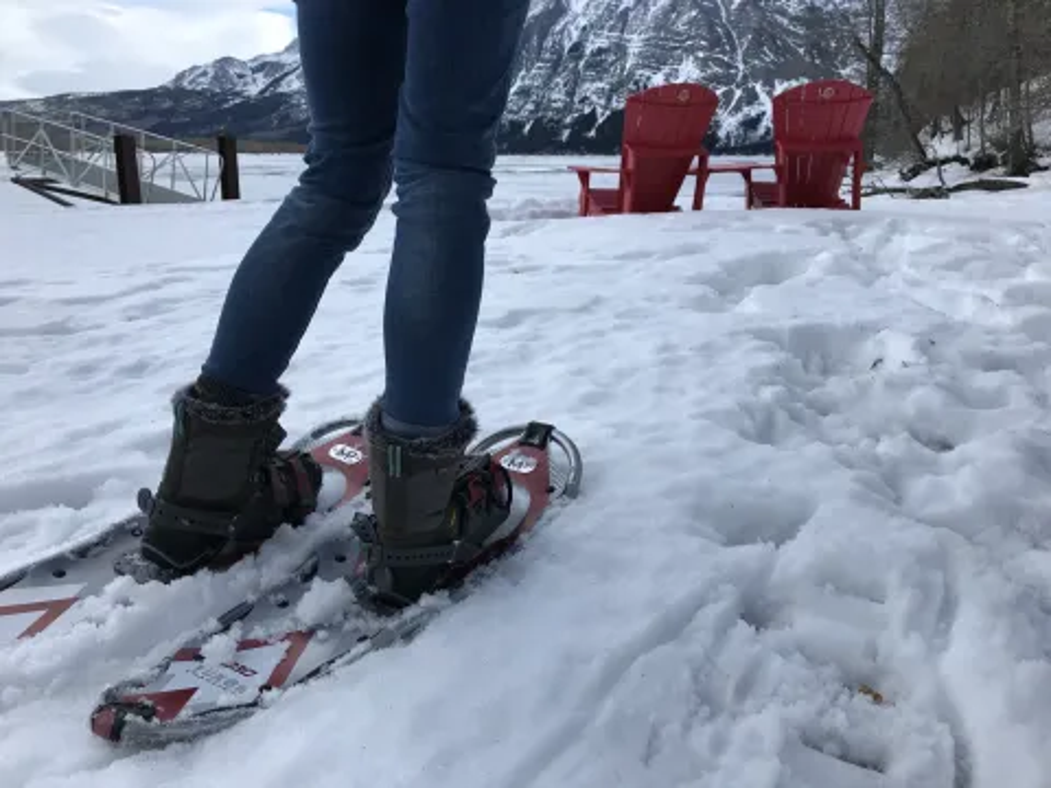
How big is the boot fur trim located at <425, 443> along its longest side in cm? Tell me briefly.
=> About 13 cm, I think.
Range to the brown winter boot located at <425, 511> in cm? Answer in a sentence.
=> Its depth is about 124 cm.
